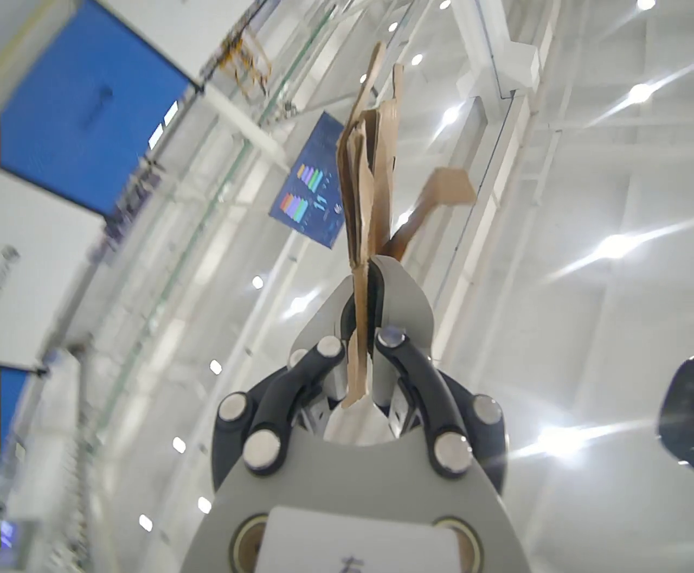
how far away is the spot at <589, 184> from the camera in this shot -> about 3353 mm
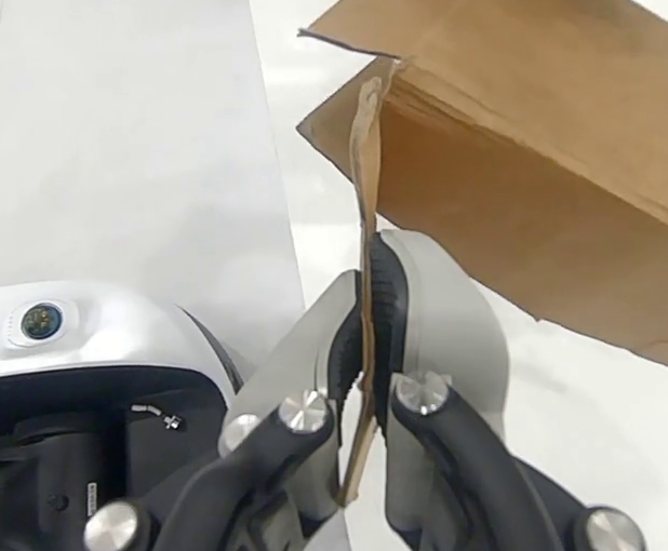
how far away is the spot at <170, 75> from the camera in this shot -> about 1317 mm
